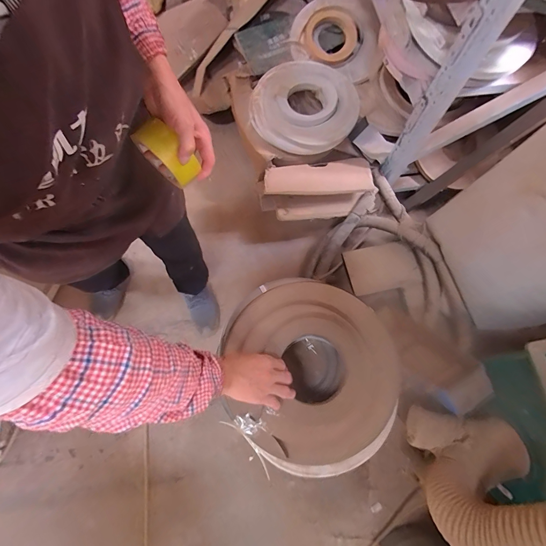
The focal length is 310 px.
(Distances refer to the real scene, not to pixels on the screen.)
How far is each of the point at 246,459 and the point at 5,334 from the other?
998mm

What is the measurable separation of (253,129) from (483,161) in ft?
2.662

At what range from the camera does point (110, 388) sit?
0.294 meters

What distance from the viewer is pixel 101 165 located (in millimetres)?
356

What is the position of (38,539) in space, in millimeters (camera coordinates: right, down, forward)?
(-692, 787, 914)

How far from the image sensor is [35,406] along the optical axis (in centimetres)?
25.4

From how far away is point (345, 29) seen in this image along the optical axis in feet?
3.676

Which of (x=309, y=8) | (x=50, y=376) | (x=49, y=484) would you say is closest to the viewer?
(x=50, y=376)

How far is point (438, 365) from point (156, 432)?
35.78 inches

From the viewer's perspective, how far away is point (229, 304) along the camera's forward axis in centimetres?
120.1

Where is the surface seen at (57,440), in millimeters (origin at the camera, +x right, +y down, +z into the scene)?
(-688, 534, 986)

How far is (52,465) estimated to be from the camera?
3.159 ft

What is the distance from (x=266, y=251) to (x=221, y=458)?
2.477 feet

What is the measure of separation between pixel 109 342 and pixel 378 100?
1245mm

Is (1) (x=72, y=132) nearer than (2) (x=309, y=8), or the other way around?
(1) (x=72, y=132)

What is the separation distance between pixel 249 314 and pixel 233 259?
60.1 centimetres

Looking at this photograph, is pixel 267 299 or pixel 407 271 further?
pixel 407 271

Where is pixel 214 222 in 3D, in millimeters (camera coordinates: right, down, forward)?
(-249, -213, 1313)

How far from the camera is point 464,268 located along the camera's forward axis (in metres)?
0.891

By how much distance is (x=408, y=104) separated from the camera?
3.529ft

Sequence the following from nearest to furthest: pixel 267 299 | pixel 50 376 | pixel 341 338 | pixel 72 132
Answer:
pixel 50 376 < pixel 72 132 < pixel 341 338 < pixel 267 299

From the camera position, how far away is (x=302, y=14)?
44.77 inches

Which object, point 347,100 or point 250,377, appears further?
point 347,100
